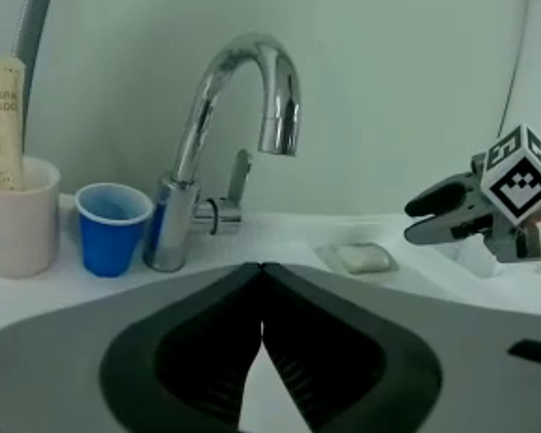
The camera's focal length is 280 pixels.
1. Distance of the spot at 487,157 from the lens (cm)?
around 30.1 cm
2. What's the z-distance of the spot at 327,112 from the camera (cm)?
around 54.1 cm
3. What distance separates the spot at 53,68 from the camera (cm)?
around 30.8 cm
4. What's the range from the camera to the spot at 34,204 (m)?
around 0.199 m
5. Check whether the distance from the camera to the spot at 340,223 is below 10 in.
nope
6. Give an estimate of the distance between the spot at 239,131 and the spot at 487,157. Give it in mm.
around 387 mm
